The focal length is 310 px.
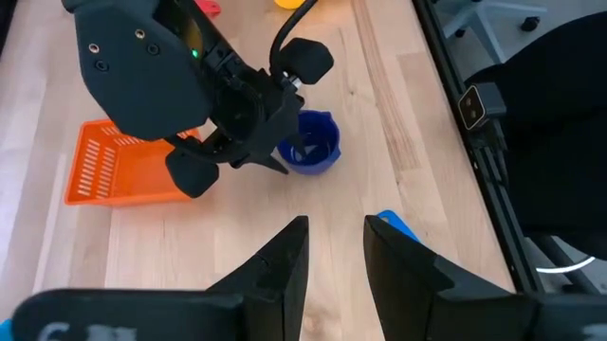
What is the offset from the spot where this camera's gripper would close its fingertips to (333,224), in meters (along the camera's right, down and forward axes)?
(0.023, 0.042, 0.265)

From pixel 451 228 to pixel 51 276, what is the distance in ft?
1.636

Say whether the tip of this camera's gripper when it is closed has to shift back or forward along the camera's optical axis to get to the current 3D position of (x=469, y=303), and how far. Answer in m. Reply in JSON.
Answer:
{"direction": "back", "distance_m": 0.062}

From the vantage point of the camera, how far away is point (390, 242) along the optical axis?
81mm

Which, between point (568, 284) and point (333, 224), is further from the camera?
point (568, 284)

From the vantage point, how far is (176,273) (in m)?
0.372

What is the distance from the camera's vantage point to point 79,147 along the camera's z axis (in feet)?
1.256

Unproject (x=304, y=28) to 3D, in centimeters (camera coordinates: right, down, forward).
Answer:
(-0.2, -23.4, 49.3)

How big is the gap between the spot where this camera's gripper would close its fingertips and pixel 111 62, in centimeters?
14.8

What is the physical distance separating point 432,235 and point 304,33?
358 millimetres

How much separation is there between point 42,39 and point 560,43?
94.4 cm

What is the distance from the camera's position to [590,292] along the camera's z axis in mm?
954

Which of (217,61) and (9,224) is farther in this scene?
(9,224)

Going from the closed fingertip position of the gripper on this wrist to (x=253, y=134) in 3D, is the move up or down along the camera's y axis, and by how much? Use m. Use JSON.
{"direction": "up", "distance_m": 0.051}

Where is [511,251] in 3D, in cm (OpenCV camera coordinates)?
(22.9, 8.7, 33.9)

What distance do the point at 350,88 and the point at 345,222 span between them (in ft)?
0.641

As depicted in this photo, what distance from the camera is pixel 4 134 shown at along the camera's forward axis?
1.560 ft

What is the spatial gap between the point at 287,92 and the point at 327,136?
5.90 inches

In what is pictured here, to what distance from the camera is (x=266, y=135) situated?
0.258 m

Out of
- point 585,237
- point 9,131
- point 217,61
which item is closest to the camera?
point 217,61

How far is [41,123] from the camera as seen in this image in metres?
0.477

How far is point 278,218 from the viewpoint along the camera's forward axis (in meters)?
0.384

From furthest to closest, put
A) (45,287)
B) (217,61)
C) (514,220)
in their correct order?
1. (45,287)
2. (514,220)
3. (217,61)

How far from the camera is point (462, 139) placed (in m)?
0.399

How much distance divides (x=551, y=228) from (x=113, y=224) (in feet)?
2.304

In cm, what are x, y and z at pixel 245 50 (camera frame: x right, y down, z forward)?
(-9.8, -19.6, 48.8)

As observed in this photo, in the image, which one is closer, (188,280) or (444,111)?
(188,280)
